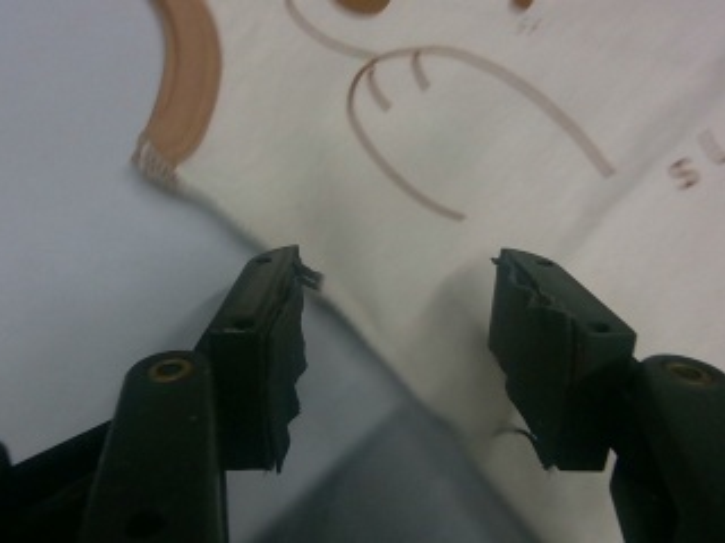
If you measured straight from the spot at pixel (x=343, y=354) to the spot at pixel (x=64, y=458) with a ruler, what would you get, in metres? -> Straight line: 0.057 m.
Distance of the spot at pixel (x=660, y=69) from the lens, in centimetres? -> Somewhere near 14.6 cm.
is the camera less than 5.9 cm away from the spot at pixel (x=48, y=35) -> no
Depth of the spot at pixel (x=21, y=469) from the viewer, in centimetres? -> Somewhere near 5.9 cm.
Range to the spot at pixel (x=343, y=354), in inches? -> It's roughly 4.2 in from the lens.
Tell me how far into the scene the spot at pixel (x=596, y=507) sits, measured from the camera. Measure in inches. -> Roughly 3.8 in from the viewpoint.
